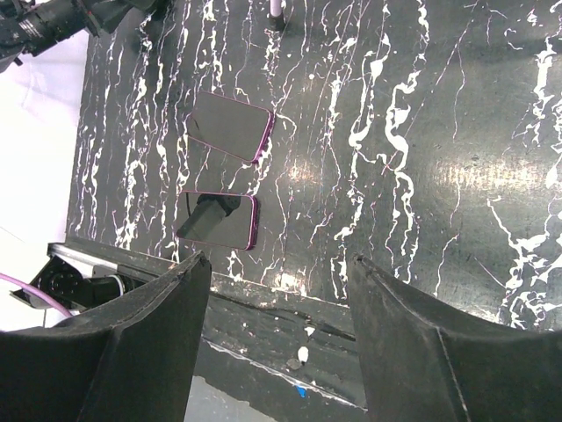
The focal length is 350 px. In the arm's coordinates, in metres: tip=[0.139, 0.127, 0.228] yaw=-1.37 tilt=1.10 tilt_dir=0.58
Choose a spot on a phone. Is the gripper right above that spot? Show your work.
Phone: at (233, 127)
Where the gripper would land: (415, 255)
Offset right in the picture ≈ -0.234 m
Offset up in the picture ≈ 0.175 m
Picture right, in the arm's axes = (cos(yaw), sin(yaw)) = (cos(-1.37), sin(-1.37)) = (0.199, -0.980)
Picture up, in the arm's axes = (-sin(yaw), cos(yaw)) = (0.980, 0.199)
Move = offset right * picture right + offset up * picture up = -0.234 * (0.199, -0.980) + 0.175 * (0.980, 0.199) = (0.125, 0.264) m
New position = tip + move = (0.139, 0.127) + (0.125, 0.264) = (0.264, 0.391) m
Distance to move = sqrt(0.125^2 + 0.264^2) = 0.292 m
Lined up (within 0.02 m)? 0.292 >= 0.02, so no
